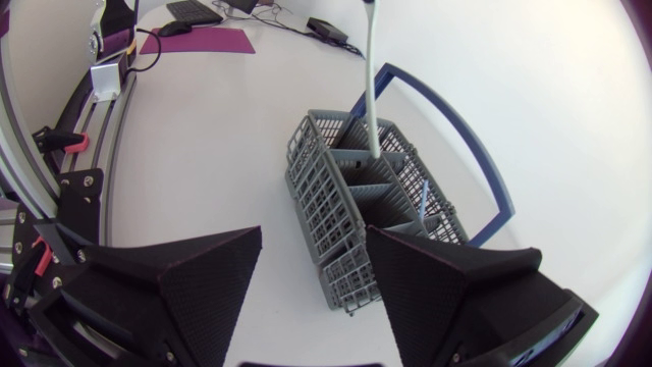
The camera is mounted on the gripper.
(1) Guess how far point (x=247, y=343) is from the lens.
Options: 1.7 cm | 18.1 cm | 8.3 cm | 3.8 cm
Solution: 18.1 cm
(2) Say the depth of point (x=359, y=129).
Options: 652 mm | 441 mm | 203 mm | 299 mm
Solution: 299 mm
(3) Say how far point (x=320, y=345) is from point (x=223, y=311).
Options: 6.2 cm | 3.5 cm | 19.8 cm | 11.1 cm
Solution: 19.8 cm
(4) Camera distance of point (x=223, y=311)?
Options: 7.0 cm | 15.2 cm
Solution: 7.0 cm
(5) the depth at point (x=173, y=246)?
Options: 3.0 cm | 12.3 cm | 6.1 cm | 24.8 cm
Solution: 6.1 cm
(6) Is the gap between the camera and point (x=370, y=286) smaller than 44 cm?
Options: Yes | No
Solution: Yes
